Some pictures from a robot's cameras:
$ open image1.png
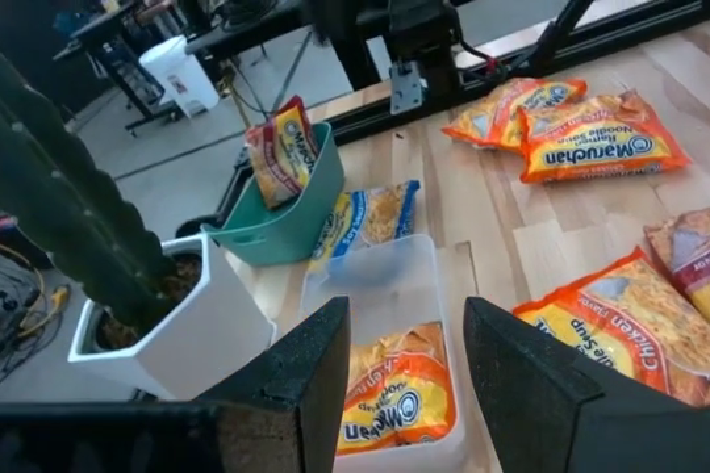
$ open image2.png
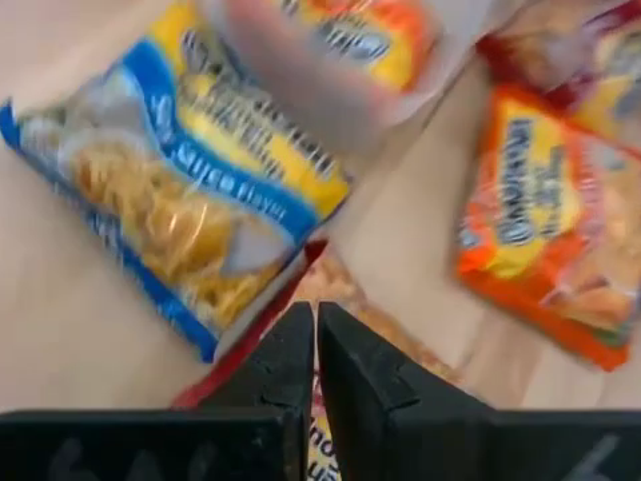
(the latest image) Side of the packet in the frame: left.
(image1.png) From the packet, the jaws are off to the left as seen in the photo.
